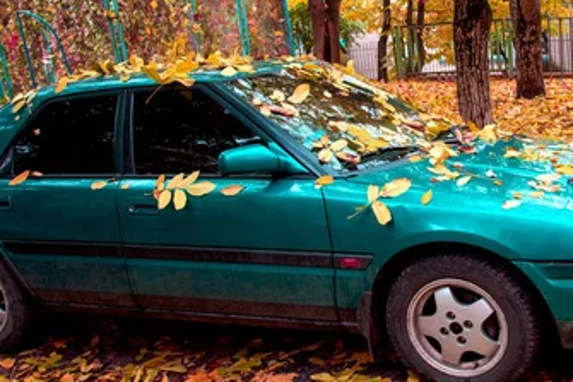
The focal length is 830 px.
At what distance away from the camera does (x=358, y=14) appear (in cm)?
2627

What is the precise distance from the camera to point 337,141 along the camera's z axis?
4.13 metres

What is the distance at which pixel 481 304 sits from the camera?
3546 millimetres

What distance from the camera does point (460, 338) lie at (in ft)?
11.9

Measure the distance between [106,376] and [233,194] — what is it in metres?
1.33

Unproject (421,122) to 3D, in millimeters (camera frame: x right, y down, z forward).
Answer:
(790, -401, 4786)

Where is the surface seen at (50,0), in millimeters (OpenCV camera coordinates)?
(-2778, -2253, 10059)

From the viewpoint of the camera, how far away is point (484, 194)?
363 cm

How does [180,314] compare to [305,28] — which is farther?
[305,28]

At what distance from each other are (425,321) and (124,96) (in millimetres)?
2034

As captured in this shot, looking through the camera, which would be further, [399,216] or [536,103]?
[536,103]

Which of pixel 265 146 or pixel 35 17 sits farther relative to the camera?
pixel 35 17

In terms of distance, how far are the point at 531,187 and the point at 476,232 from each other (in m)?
0.41

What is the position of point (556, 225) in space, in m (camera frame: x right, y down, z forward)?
(1.14, 0.15, 3.41)

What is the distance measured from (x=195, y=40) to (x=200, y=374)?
8.14 meters

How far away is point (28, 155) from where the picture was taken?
4.84 metres

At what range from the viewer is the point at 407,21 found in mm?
24622

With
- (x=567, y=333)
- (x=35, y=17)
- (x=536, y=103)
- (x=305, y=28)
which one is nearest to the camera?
(x=567, y=333)

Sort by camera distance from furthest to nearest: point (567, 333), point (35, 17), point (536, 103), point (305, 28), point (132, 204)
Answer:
point (305, 28) > point (536, 103) > point (35, 17) > point (132, 204) > point (567, 333)

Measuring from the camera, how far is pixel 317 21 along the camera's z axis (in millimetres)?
15426

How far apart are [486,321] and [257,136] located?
142 cm

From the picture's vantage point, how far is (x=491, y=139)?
4679 millimetres

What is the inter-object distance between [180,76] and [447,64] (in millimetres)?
19746
